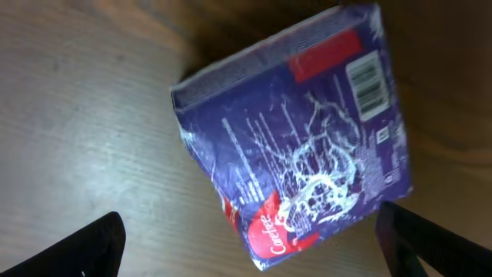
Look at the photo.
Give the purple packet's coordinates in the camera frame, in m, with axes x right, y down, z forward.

(0.029, 0.005, 0.132)

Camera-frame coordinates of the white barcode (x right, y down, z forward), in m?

(0.065, -0.026, 0.130)

